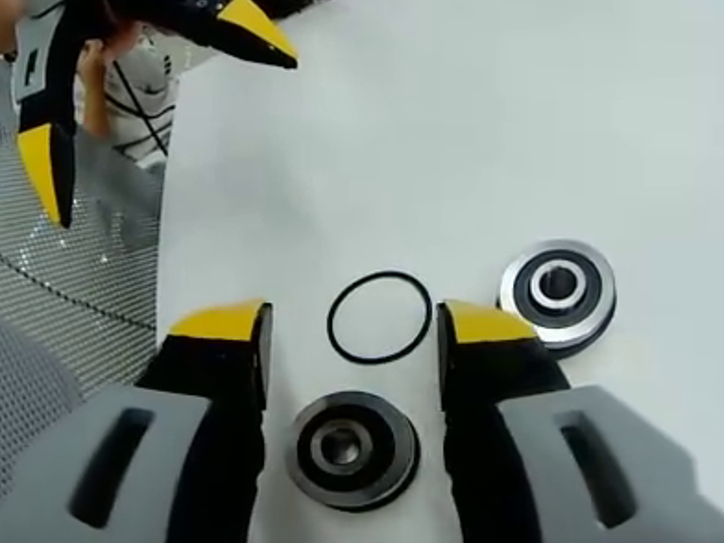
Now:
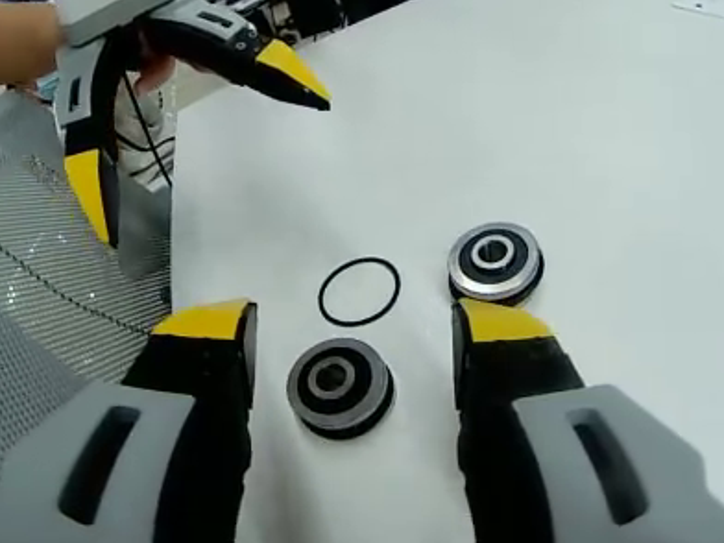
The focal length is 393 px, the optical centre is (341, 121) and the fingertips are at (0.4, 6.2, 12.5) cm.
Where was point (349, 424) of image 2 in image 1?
[362, 502]
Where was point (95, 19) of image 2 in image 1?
out of view
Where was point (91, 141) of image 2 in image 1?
[44, 115]
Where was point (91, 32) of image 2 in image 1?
[50, 0]
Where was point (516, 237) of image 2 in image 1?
[586, 263]
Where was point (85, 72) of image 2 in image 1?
[43, 44]
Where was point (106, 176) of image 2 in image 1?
[59, 153]
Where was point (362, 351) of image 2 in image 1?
[382, 411]
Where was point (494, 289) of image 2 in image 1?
[558, 336]
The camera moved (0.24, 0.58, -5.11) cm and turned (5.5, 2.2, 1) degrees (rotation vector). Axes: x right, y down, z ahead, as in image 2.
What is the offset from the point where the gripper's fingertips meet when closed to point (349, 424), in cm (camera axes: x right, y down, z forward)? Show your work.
Same point in image 1: (362, 502)
Lens distortion: too large to triangulate
Depth by eye: about 11.2 cm
Right of the camera: about 0.3 cm
Down from the camera: about 11.1 cm
From the fingertips = (right, down, depth) - fingertips = (0.3, 11.1, 11.2) - (0.4, 6.2, 12.5) = (-0.1, 4.9, -1.3) cm
Would closing now pinch that exact spot? no
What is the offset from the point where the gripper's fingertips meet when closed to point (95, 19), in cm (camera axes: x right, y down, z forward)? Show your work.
Same point in image 1: out of view, so can't triangulate
Depth by eye: about 18.8 cm
Right of the camera: about -14.1 cm
Down from the camera: about -5.9 cm
From the fingertips = (right, down, depth) - fingertips = (-14.1, -5.9, 18.8) - (0.4, 6.2, 12.5) = (-14.5, -12.1, 6.3) cm
Would closing now pinch that exact spot? no
